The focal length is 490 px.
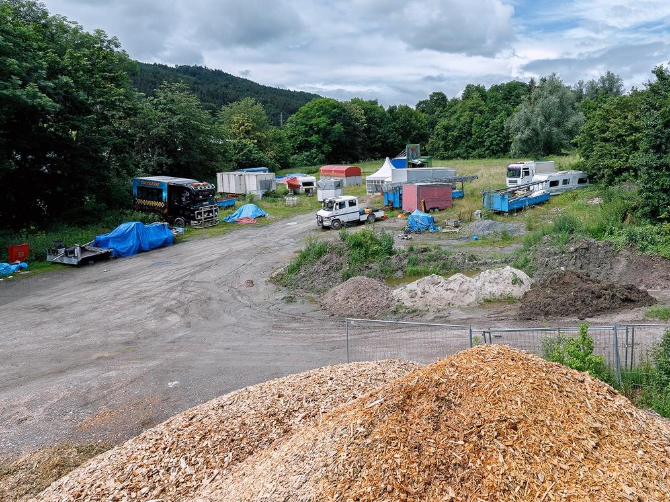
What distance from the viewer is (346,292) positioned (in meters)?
17.0

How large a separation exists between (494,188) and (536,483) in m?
35.7

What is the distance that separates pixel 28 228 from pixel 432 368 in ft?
89.6

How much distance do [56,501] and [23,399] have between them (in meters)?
5.77

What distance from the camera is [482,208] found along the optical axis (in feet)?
107

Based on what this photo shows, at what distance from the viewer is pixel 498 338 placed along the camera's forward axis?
38.2ft

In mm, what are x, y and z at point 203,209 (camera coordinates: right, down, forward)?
(-8492, -2714, 32064)

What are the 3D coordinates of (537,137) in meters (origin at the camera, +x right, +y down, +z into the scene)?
(24.84, -14.00, 60.08)

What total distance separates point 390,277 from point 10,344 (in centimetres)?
1272

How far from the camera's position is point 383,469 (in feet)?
16.5

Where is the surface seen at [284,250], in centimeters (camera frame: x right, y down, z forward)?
(-261, -2, 2543)

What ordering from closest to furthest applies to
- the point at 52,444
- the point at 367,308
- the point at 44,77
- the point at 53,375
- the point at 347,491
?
the point at 347,491 < the point at 52,444 < the point at 53,375 < the point at 367,308 < the point at 44,77

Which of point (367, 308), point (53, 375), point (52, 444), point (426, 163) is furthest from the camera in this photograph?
point (426, 163)

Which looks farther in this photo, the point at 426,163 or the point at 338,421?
the point at 426,163

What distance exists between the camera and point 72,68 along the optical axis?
28.2m

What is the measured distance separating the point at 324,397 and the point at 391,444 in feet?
8.27

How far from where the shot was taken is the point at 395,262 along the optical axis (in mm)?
20267

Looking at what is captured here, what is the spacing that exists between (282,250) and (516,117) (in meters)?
46.8

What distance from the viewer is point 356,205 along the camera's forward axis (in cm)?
3168

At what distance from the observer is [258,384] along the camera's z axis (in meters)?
8.76

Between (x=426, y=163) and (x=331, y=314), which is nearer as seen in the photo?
(x=331, y=314)

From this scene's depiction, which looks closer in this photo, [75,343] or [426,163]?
[75,343]

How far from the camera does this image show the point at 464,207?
33.6 metres
